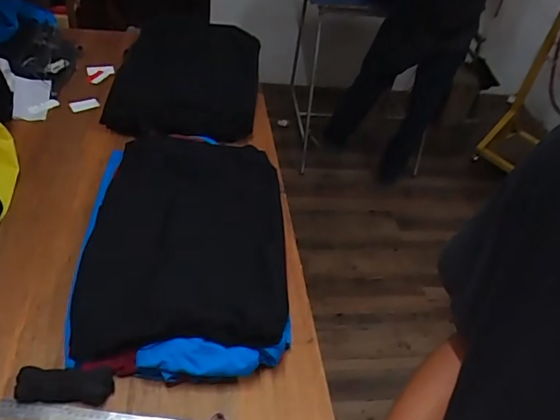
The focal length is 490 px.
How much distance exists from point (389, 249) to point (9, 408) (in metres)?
1.685

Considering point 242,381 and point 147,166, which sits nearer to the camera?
point 242,381

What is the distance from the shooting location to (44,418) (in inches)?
26.91

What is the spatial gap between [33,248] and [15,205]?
0.115 metres

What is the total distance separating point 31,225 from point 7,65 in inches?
19.98

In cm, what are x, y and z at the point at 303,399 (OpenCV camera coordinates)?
(3.7, 29.6, 76.8)

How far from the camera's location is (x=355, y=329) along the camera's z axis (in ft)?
5.966

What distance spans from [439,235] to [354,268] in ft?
1.505

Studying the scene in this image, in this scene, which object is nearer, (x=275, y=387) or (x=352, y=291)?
(x=275, y=387)

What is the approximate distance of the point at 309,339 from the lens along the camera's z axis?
2.735ft

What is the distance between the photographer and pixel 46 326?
2.562 feet

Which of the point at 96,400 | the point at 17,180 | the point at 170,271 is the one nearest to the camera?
the point at 96,400

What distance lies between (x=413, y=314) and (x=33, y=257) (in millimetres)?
1442

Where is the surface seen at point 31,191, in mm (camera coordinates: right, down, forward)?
(-501, -37, 990)

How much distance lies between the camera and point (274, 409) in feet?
2.458

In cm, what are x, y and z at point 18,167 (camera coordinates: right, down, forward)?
(-52.7, -8.5, 98.9)

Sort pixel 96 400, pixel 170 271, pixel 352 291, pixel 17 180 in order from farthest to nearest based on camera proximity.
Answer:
pixel 352 291 → pixel 17 180 → pixel 170 271 → pixel 96 400

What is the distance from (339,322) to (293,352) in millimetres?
1045

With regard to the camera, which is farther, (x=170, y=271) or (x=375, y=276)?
(x=375, y=276)

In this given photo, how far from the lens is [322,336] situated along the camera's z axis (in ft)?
5.781

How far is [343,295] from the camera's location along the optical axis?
191.2cm

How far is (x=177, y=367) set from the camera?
28.49 inches

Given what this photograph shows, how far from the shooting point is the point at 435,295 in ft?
6.559
